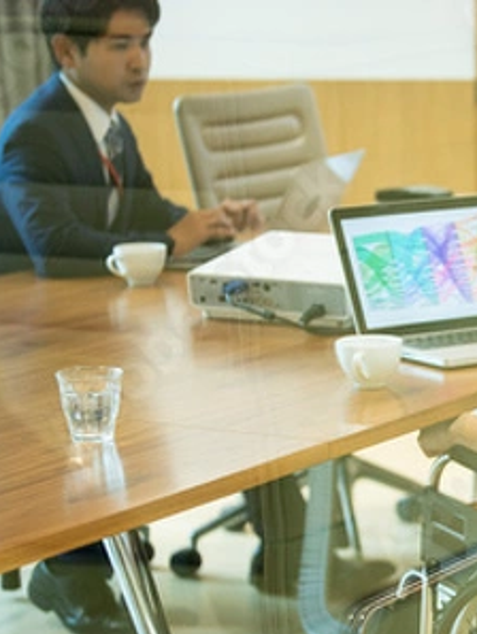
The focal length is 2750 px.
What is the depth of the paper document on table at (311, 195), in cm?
416.0
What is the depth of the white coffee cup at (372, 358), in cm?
475.6
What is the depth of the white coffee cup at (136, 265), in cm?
395.6
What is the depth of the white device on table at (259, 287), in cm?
441.2
